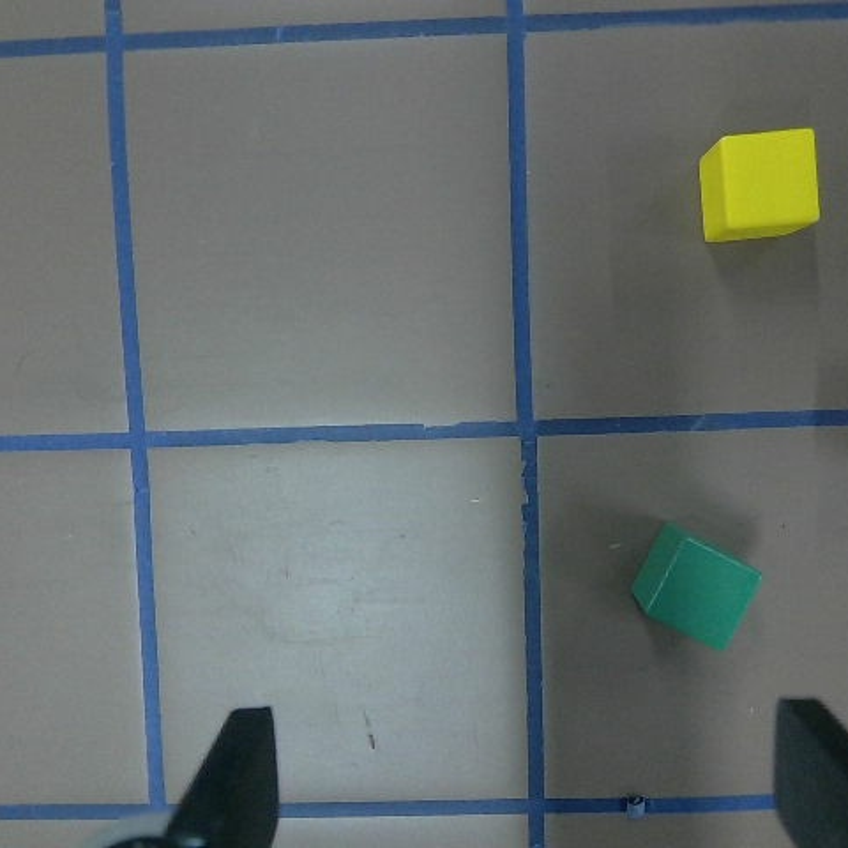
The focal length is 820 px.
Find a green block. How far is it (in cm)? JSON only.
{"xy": [695, 585], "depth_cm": 45.2}
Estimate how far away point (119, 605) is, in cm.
51.4
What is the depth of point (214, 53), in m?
0.487
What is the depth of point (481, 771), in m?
0.515
